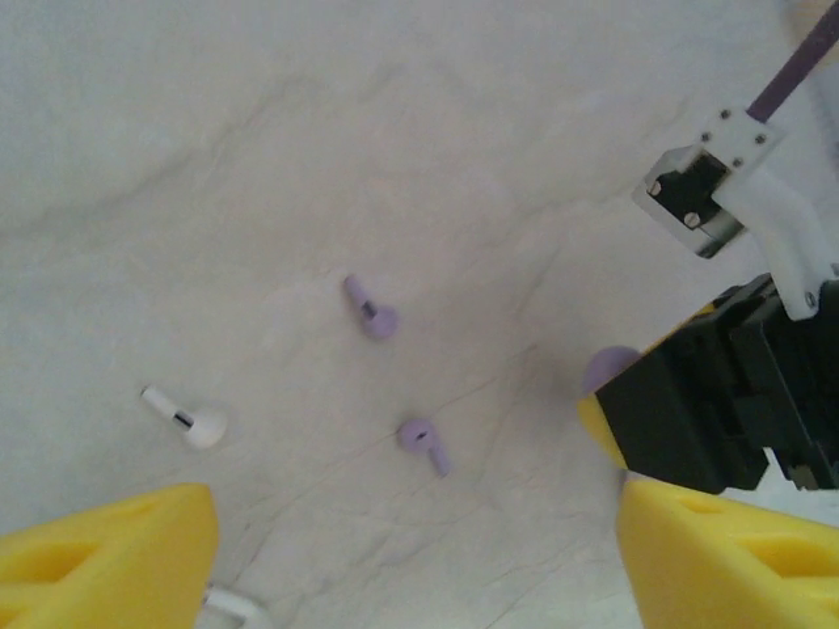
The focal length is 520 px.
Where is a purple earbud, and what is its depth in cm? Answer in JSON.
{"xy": [417, 433], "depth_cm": 23.7}
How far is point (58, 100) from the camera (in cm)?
20.5
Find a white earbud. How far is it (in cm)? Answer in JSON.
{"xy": [202, 426], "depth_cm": 18.9}
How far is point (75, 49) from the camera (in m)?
0.21
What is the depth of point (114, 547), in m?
0.07
